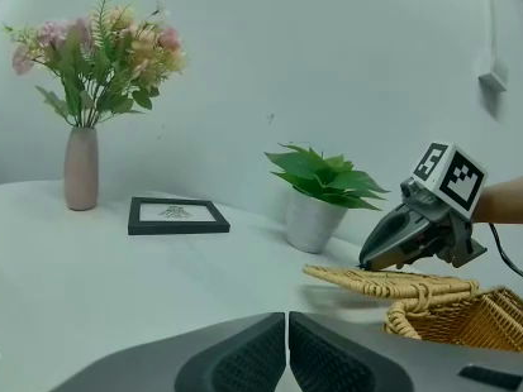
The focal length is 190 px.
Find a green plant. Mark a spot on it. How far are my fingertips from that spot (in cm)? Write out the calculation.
Where the fingertips would meet: pixel (301, 308), depth: about 11.0 cm
Green plant: pixel (331, 181), depth: about 29.4 cm
Forward = object depth - fingertip depth = 29.4 - 11.0 = 18.4 cm
Right of the fingertips: about 6.0 cm
Down from the fingertips: about -11.5 cm
Total distance = sqrt(forward^2 + right^2 + down^2) = sqrt(18.4^2 + 6.0^2 + (-11.5)^2) = 22.5 cm
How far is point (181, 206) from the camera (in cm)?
34.1
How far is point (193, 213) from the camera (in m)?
0.33
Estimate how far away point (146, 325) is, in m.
0.13
